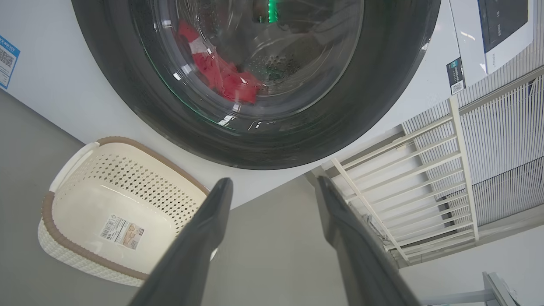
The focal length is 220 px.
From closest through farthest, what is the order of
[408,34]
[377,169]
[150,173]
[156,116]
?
[408,34]
[156,116]
[150,173]
[377,169]

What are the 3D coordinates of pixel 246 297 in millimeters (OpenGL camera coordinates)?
(-73, -420, -618)

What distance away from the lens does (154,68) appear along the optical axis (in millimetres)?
325

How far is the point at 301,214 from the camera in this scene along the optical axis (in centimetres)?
118.2

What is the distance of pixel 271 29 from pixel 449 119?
4.234 feet

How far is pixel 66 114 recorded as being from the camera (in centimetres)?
40.1

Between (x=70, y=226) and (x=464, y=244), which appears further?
(x=464, y=244)

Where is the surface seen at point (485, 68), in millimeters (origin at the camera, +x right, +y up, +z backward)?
(362, 144, -337)

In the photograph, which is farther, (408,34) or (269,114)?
(269,114)

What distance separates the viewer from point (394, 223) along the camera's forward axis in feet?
5.67

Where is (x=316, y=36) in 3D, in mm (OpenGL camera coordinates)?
(74, 193, -347)

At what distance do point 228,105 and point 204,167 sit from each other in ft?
0.54

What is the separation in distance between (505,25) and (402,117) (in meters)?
0.20

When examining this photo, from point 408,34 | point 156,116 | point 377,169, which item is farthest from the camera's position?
point 377,169

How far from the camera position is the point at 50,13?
289mm

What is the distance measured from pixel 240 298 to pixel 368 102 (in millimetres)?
607

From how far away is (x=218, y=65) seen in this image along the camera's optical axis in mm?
407

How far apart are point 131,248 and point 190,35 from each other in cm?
43.9

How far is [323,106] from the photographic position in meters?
0.35

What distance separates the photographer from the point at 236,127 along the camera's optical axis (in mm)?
392

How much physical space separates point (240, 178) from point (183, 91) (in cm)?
23.7

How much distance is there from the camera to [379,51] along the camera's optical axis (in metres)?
0.30

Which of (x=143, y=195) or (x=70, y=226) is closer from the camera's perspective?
(x=70, y=226)
